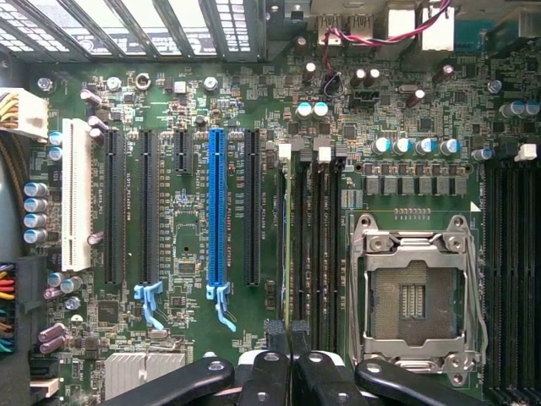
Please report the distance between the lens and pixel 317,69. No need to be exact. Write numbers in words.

Two hundred millimetres

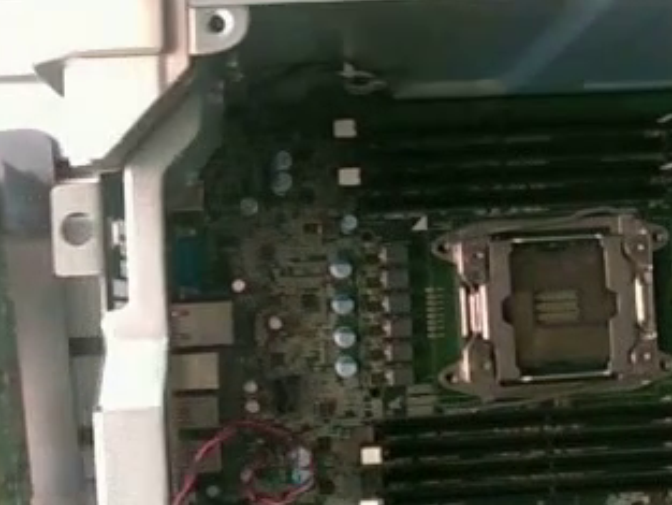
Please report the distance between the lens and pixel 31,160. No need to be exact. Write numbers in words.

Three hundred seventy-three millimetres

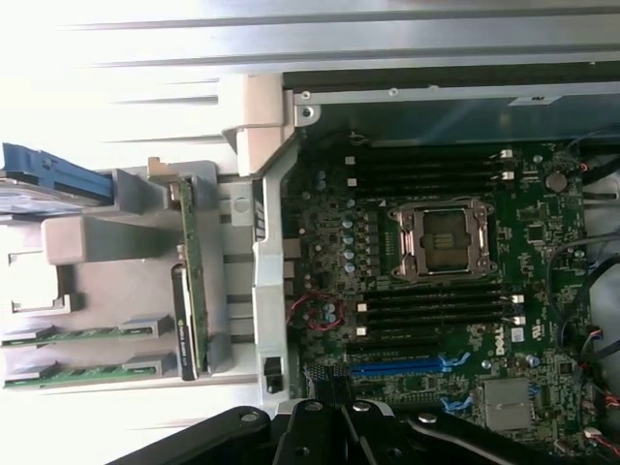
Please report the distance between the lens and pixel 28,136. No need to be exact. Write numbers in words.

Three hundred seventy-seven millimetres

